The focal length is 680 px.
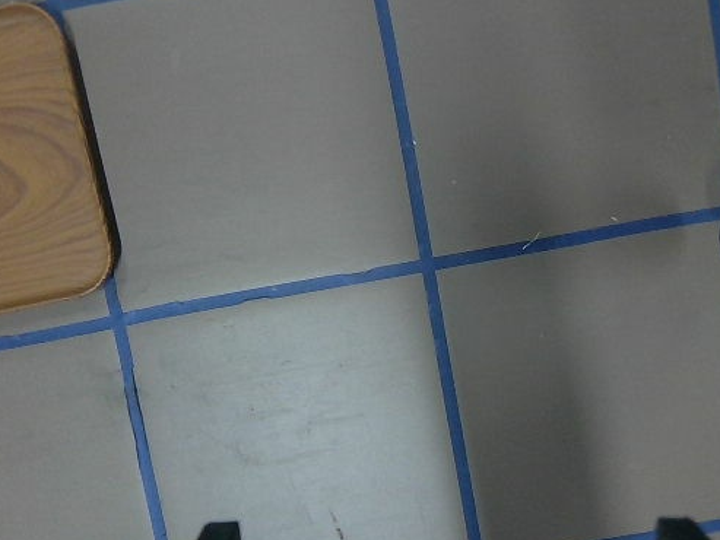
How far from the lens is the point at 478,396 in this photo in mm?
511

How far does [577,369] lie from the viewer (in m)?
0.506

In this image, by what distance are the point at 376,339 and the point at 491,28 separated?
24.7 cm

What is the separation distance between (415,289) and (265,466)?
0.590ft

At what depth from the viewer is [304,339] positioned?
517 millimetres

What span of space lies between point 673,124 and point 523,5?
0.143 metres

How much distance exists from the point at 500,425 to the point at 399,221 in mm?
175

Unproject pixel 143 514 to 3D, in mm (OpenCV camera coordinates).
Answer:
(-168, 191, 531)

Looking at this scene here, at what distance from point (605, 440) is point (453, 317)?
150mm

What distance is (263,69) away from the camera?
51.2 centimetres

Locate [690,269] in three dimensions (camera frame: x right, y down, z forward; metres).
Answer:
(0.249, -0.001, 0.498)

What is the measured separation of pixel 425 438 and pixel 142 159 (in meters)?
0.302

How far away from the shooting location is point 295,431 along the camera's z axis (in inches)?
20.49

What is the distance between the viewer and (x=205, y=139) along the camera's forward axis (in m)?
0.516

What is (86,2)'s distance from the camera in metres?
0.518

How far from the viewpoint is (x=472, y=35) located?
501 mm

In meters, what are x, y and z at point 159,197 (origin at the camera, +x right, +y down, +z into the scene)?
(-0.151, -0.054, 0.520)

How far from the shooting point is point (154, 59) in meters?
0.516
